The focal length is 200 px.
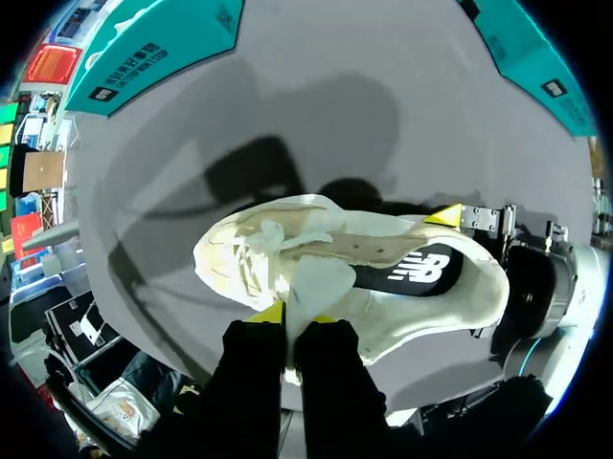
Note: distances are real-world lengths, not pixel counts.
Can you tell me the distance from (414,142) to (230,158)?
20.5 cm

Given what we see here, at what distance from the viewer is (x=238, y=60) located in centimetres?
18.8

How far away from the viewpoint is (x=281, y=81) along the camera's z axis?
0.187m

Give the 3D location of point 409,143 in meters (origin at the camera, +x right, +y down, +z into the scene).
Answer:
(0.115, -0.088, 0.176)

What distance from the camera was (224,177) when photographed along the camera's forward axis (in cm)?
22.2

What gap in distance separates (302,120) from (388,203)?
0.125 meters

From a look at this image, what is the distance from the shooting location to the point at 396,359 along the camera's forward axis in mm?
224

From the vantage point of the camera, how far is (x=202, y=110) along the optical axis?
21.1cm

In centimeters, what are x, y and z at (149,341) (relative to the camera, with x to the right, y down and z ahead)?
(-36.4, 27.6, 33.4)

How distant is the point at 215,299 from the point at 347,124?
27.7 centimetres

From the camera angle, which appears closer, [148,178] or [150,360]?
[148,178]

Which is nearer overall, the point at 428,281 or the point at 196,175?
the point at 428,281

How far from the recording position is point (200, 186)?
23.0 cm

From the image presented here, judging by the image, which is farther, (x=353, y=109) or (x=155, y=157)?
(x=155, y=157)

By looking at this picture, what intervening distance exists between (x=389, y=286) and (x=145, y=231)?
358mm

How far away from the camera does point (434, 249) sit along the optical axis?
15.2cm

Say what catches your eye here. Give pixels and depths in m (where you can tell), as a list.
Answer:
- black insole (421, 273): 0.159 m
- pale tongue (316, 281)

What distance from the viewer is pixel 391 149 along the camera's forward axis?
0.182 metres
